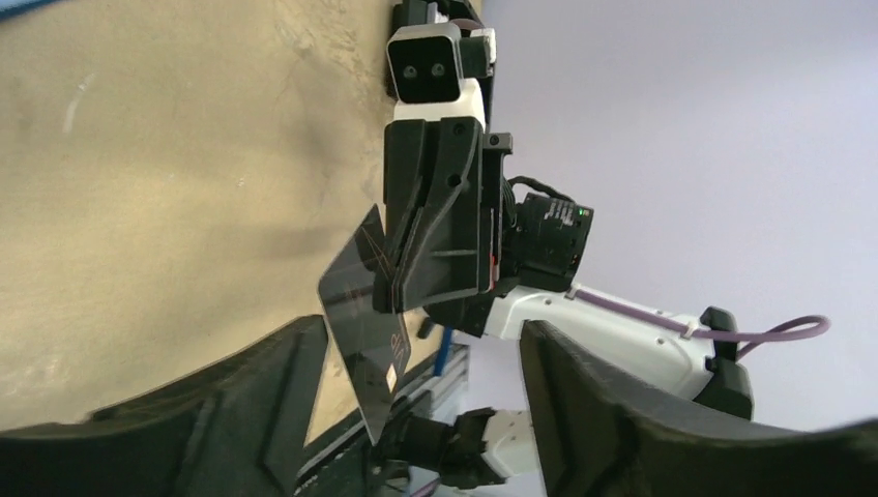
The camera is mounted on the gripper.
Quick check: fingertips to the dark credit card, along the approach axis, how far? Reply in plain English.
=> 0.017m ahead.
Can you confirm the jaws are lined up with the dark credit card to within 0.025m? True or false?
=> False
